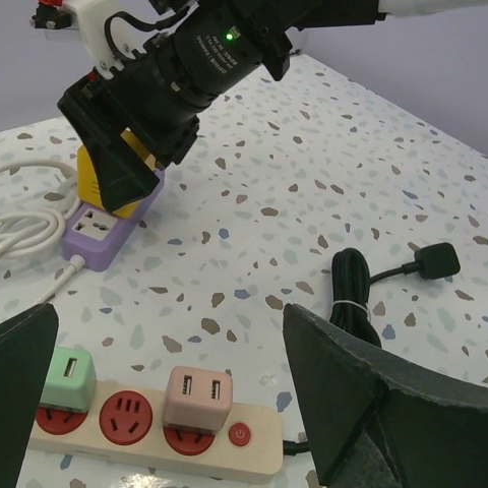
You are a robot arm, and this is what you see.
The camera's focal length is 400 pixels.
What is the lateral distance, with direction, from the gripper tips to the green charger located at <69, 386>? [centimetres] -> 6.4 cm left
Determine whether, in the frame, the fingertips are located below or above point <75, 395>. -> above
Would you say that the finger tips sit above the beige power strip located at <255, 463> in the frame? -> yes
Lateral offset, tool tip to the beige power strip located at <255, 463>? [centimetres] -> 5.2 cm right
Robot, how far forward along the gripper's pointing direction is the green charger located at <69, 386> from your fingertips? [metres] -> 0.014 m
